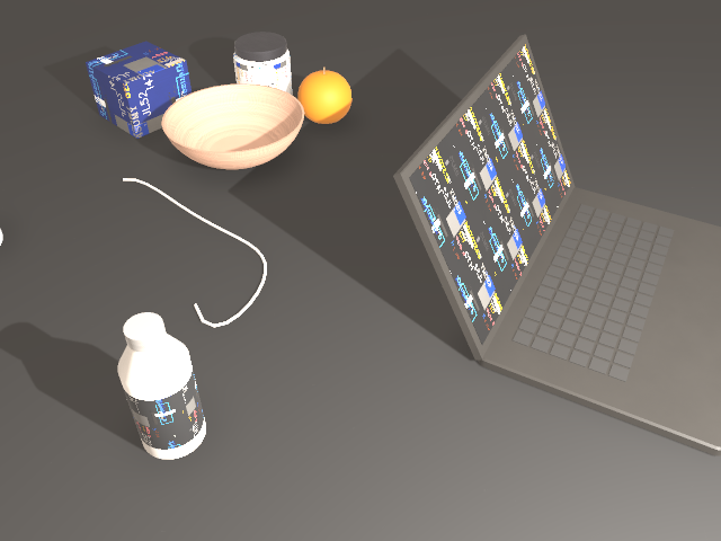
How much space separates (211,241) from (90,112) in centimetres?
39.6

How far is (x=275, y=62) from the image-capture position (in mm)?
1022

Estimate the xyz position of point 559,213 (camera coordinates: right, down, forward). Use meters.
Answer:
(0.244, -0.070, 0.847)

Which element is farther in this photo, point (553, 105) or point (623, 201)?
point (553, 105)

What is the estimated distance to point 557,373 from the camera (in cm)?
65.7

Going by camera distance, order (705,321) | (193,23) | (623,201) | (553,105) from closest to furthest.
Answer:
(705,321), (623,201), (553,105), (193,23)

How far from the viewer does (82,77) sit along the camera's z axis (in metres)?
1.153

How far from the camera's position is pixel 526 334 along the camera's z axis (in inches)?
27.33

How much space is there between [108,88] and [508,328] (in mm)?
665

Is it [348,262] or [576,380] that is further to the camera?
[348,262]

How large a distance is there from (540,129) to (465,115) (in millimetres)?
178

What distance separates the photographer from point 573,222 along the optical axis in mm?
834

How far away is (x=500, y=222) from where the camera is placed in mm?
722

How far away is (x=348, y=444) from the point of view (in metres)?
0.610

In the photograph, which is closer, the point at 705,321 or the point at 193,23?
the point at 705,321

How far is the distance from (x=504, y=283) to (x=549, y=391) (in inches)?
4.86

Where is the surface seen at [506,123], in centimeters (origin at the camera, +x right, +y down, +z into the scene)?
(15.8, -15.9, 74.9)

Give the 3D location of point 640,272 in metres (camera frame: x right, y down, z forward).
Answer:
(0.310, 0.002, 0.766)

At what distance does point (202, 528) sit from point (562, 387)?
1.122ft

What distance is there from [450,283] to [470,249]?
5.2 cm

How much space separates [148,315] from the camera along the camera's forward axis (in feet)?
1.769

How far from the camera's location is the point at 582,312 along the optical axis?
0.717 m

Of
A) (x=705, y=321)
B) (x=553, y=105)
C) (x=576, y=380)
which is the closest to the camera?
(x=576, y=380)
